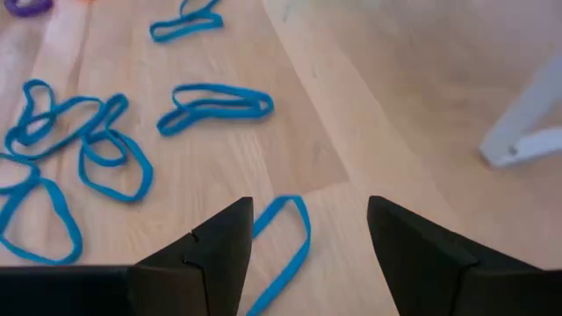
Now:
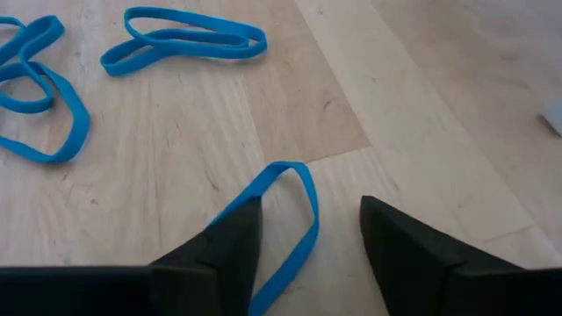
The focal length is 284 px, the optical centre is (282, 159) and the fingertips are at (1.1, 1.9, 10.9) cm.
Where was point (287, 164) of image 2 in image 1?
[289, 196]
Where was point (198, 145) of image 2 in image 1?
[227, 184]
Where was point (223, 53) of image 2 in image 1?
[241, 114]
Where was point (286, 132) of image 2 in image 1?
[289, 173]
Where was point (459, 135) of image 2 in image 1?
[417, 170]
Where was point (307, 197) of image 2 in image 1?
[304, 220]
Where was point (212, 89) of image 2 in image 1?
[234, 141]
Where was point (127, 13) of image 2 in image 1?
[173, 89]
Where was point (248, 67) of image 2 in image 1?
[259, 123]
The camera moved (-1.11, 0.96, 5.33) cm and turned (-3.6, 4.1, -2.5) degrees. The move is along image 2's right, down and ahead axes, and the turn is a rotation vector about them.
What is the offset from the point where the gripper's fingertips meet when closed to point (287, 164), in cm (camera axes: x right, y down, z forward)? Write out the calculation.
Match in image 1: (289, 196)
Lens distortion: small
With the camera's turn undone = (289, 196) rotated by (3.6, -4.1, 2.5) degrees = (267, 178)
Shift in x = 267 − 287 = -20 px
Pixels from centre = 267 − 282 = -15 px
Depth = (focal length × move right − pixels from centre × move ahead) / shift = (284 × (-1.11) − (-15) × 5.33) / (-20) = (-315.24 − (-79.95)) / (-20) = -235.29 / (-20) = 11.8 cm
Right of the camera = (x − centre x) × depth / focal length = (287 − 282) × 11.8 / 284 = 0.2 cm
Down from the camera = (y − centre y) × depth / focal length = (164 − 159) × 11.8 / 284 = 0.2 cm
Offset = (right, down, depth) − fingertips = (0.2, 0.2, 11.8) − (1.1, 1.9, 10.9) = (-0.9, -1.7, 0.9) cm
Between the fingers? maybe
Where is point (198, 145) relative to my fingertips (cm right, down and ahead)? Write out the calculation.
Match in image 1: (227, 184)
Lens distortion: small
With the camera's turn undone = (227, 184) rotated by (3.6, -4.1, 2.5) degrees = (205, 163)
Shift in y = 163 − 145 = 18 px
Pixels from centre = 163 − 159 = 4 px
Depth = (focal length × move down − pixels from centre × move ahead) / shift = (284 × 0.96 − 4 × 5.33) / 18 = (272.64 − 21.32) / 18 = 251.32 / 18 = 14.0 cm
Right of the camera = (x − centre x) × depth / focal length = (198 − 282) × 14.0 / 284 = -4.1 cm
Down from the camera = (y − centre y) × depth / focal length = (145 − 159) × 14.0 / 284 = -0.7 cm
Offset = (right, down, depth) − fingertips = (-4.1, -0.7, 14.0) − (1.1, 1.9, 10.9) = (-5.2, -2.6, 3.1) cm
Between the fingers? no
